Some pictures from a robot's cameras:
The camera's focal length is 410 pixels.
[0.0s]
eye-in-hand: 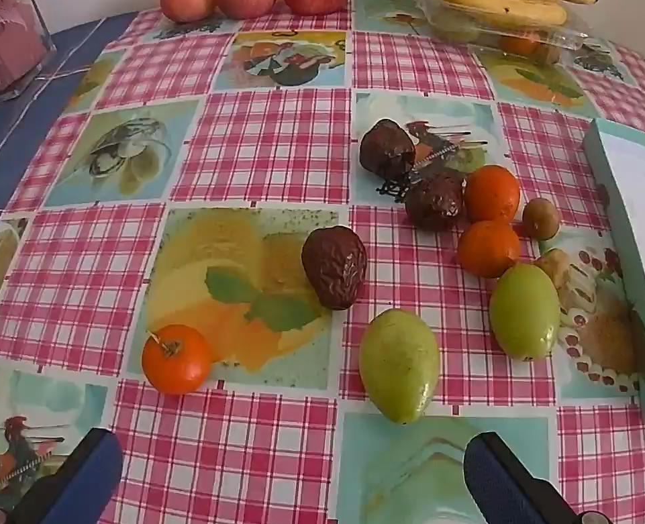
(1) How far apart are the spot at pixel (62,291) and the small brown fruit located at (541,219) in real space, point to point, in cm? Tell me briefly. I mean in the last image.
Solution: Just about 30.9 cm.
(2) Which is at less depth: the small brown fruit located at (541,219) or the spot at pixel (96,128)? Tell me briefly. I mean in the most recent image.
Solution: The small brown fruit located at (541,219).
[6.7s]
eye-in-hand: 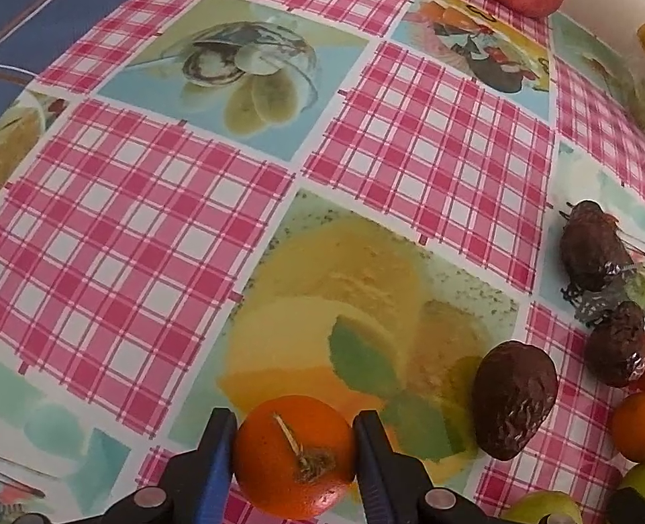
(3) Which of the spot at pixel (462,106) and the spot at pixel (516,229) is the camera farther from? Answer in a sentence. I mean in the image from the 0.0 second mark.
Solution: The spot at pixel (462,106) is the more distant one.
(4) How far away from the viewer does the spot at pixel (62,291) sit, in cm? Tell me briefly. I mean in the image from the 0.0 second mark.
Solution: Depth: 23.2 cm.
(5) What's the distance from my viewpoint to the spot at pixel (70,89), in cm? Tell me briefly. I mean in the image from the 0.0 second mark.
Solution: Somewhere near 36.6 cm.
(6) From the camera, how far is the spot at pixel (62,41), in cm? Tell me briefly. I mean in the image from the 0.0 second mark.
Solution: 45.6 cm from the camera.
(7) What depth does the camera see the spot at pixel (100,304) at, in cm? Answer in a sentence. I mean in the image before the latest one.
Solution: The spot at pixel (100,304) sits about 22.6 cm away.
